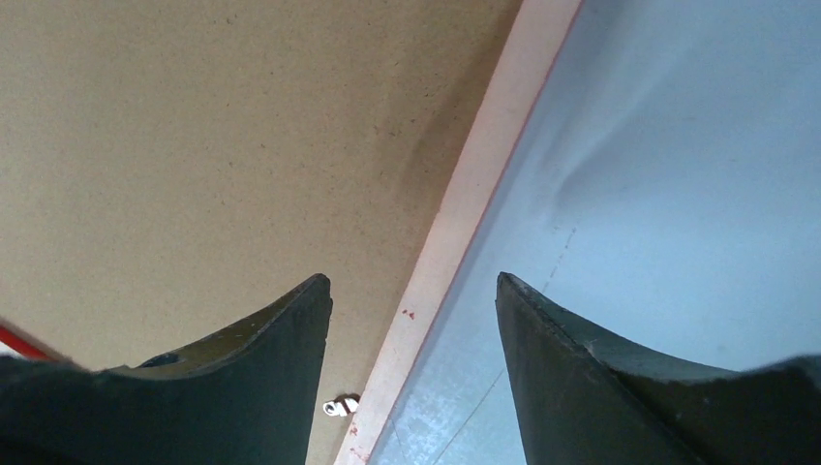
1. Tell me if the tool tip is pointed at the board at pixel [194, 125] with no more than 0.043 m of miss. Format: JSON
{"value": false}
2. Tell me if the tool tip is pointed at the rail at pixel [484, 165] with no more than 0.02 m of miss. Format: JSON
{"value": false}
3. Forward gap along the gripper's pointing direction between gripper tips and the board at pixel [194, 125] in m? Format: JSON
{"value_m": 0.08}
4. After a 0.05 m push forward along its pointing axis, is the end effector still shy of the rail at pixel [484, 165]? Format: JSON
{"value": false}
